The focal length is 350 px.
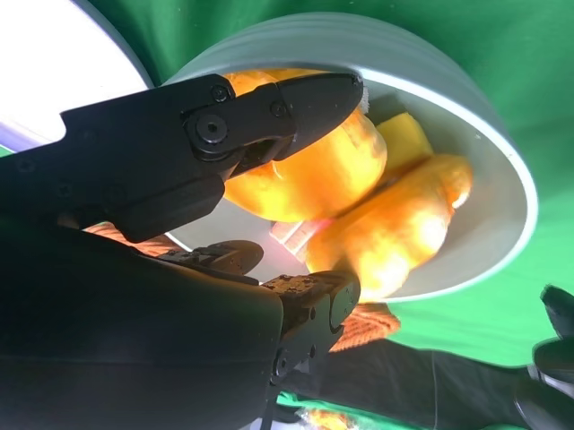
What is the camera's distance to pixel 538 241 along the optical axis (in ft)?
1.010

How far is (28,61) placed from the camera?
23.9 cm

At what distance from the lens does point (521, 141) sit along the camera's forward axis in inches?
8.75

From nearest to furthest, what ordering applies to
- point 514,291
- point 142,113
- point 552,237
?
1. point 142,113
2. point 552,237
3. point 514,291

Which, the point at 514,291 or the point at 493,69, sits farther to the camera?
the point at 514,291

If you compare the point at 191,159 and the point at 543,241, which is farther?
the point at 543,241

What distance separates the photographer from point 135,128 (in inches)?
2.83

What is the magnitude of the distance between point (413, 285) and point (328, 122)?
16.6cm

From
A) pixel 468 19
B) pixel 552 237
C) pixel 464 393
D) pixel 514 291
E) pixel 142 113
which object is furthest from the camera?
pixel 464 393

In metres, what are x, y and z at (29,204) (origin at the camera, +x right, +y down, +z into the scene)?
(-0.046, -0.002, 0.061)

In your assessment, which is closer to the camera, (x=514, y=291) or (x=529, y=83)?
(x=529, y=83)

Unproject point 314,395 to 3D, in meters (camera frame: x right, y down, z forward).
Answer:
(0.057, 0.460, 0.878)

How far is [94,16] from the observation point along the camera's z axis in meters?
0.188

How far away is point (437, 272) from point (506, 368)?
1052mm

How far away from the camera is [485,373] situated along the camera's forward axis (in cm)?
100.5

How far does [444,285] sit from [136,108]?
0.656 feet

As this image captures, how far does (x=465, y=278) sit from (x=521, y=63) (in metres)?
0.119

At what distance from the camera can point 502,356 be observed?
22.46 inches

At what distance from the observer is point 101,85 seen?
24.5 cm

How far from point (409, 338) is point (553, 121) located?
17.75 inches

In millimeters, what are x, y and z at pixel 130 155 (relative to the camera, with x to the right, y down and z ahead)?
(-33, -12, 70)

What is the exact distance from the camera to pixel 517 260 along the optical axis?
0.337 metres

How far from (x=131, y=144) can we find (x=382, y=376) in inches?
40.26
